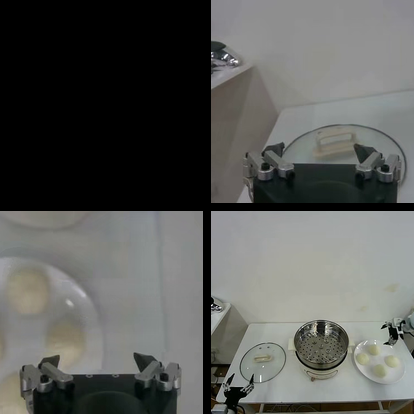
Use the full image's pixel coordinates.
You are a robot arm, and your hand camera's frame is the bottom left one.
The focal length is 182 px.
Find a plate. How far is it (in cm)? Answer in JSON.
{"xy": [90, 316], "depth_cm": 37.8}
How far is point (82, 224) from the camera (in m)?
0.411
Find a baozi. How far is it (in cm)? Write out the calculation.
Pixel: (28, 291)
Edge pixels: (28, 266), (28, 313)
Size in pixels = 313 - 266 = 47 px
Real size ≈ 8.6 cm
Distance from the camera = focal length * real size / size in pixels = 182 * 8.6 / 47 = 33.3 cm
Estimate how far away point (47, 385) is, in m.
0.144
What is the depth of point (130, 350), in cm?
44.0
